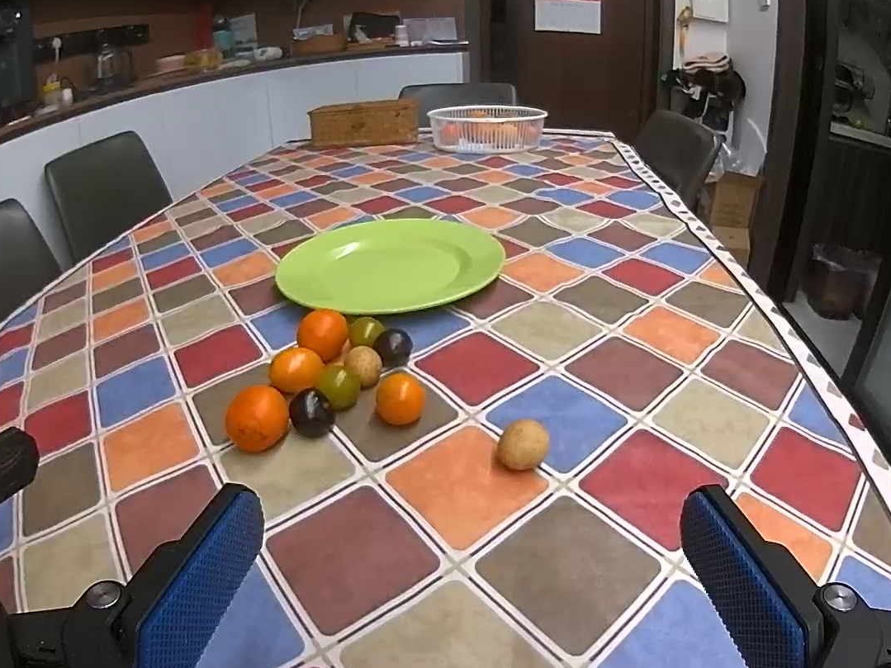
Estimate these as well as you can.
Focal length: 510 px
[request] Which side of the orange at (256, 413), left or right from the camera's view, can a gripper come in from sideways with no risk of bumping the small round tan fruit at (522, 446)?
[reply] Left.
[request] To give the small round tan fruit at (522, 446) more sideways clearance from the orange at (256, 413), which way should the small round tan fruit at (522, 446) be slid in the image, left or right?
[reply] Right.
